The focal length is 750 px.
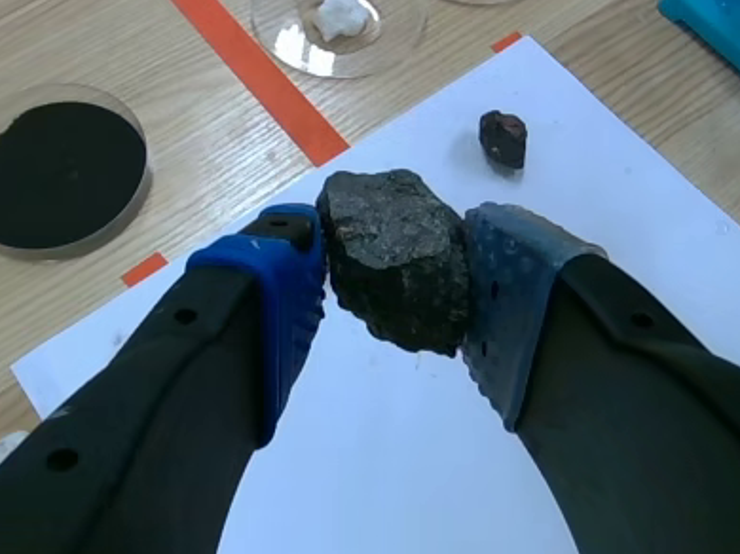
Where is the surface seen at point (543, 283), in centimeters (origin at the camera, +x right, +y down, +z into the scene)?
(2.4, 0.1, 10.7)

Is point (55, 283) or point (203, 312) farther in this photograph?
point (55, 283)

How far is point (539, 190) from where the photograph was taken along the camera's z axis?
34.4 cm

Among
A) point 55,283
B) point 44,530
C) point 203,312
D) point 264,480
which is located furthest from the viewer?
point 55,283

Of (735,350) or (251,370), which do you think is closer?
(251,370)

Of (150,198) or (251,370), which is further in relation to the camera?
(150,198)

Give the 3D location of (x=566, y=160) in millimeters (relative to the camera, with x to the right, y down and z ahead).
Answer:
(91, -55, 353)

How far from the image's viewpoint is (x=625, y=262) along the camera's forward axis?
1.091ft

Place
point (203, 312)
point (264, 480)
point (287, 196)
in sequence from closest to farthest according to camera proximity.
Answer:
point (203, 312)
point (264, 480)
point (287, 196)

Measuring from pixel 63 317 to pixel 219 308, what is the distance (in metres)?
0.228

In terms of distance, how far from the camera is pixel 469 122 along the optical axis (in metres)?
0.357

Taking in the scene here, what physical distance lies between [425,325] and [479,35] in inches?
11.32

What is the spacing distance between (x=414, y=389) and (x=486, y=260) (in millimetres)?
186

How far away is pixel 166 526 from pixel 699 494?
5.9 cm

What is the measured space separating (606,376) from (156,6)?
13.52 inches

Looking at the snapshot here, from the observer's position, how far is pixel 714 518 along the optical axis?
0.264 feet

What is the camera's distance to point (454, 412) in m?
0.299

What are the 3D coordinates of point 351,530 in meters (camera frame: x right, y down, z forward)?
(-0.007, 0.093, 0.278)

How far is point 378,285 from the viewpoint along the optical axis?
0.127 meters

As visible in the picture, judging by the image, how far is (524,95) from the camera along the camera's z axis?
14.42 inches

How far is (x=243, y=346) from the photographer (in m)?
0.105

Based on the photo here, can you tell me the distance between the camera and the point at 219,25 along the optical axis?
0.370 metres
